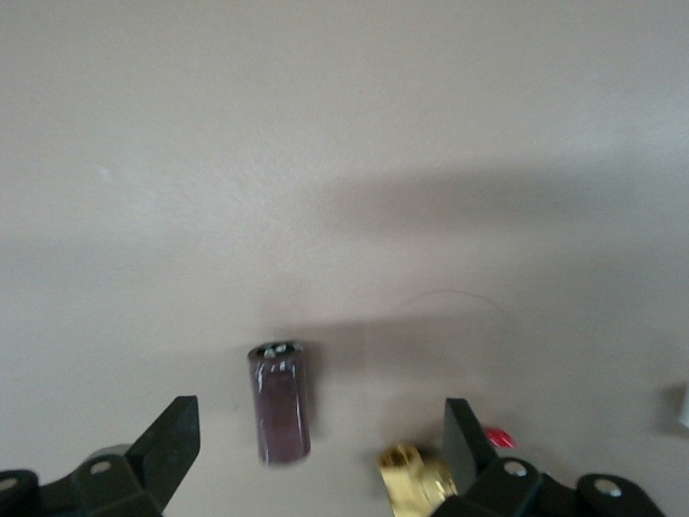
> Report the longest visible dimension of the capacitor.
0.064 metres
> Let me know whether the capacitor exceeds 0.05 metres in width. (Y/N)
N
